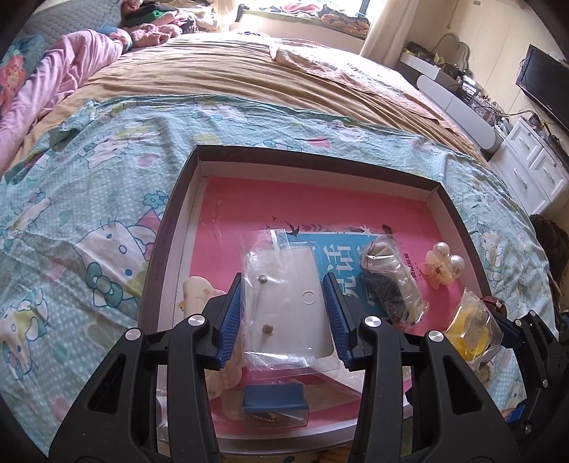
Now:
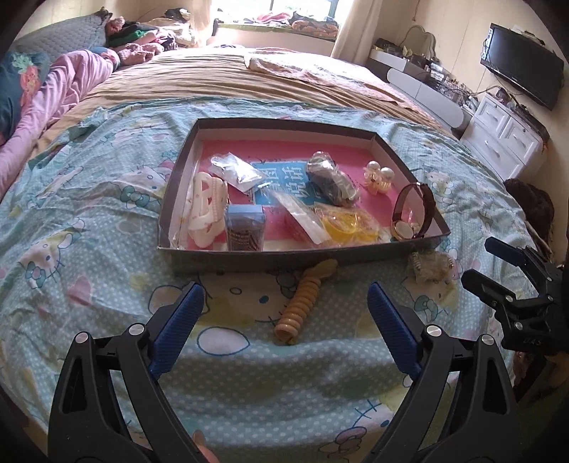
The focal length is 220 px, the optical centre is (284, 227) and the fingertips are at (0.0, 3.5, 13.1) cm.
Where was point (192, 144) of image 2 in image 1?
[188, 188]
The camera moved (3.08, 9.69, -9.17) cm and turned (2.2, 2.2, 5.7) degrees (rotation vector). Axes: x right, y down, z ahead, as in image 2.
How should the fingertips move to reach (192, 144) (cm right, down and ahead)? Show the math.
Match in image 1: (188, 188)
Lens distortion: too large to triangulate
Depth ≈ 25.6 cm
Right of the camera ≈ -12.0 cm
Down from the camera ≈ -10.9 cm
Offset = (right, down, depth) − fingertips = (-12.0, -10.9, 25.6) − (0.0, 3.5, 13.1) = (-12.0, -14.4, 12.5) cm
Between the fingers? no
